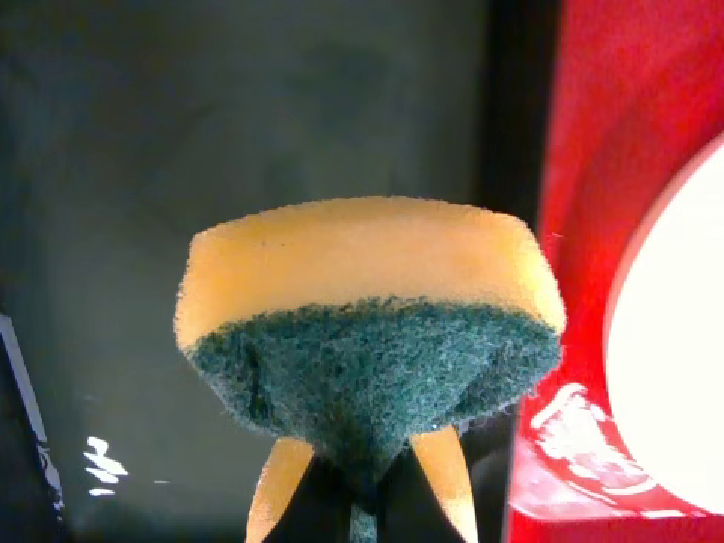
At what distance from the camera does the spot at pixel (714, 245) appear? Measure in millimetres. 182 millimetres.
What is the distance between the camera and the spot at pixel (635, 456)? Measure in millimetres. It's 211 millimetres away.
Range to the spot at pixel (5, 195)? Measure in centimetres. Looks like 17 centimetres.
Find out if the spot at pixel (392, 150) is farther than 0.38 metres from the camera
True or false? False.
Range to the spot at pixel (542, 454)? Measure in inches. Somewhere near 8 inches.
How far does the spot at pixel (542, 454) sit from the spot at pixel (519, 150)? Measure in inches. About 5 inches.
